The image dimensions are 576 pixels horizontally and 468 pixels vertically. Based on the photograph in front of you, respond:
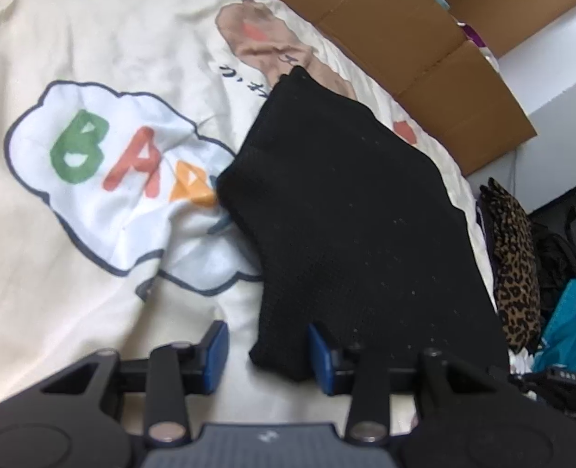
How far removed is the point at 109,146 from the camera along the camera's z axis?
0.160m

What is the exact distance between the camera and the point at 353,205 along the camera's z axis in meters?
0.242

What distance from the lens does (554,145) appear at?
567 mm

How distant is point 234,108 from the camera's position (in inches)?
9.85

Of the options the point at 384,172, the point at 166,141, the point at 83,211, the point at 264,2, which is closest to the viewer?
the point at 83,211

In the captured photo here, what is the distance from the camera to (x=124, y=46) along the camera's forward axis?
20.6cm

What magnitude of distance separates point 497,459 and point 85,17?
32.2cm

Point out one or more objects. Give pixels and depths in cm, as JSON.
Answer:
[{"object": "cream cartoon bedsheet", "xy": [16, 271], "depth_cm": 9.8}, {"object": "leopard-print cloth", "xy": [511, 257], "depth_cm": 47.8}, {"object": "folded black knit garment", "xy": [355, 220], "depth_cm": 23.4}]

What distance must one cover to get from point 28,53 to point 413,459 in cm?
25.9

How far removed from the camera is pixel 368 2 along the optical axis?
1.714 ft

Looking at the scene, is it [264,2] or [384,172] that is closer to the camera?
[384,172]

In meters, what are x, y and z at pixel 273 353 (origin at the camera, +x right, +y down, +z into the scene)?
(-0.006, 0.056, 0.156)

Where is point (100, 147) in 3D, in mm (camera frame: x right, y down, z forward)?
(-97, -47, 156)

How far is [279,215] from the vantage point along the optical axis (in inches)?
7.36

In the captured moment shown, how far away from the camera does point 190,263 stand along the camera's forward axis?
16.1 centimetres

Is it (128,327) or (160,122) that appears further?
(160,122)

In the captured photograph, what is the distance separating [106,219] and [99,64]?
4.78 inches

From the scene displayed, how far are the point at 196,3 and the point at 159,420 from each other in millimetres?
379
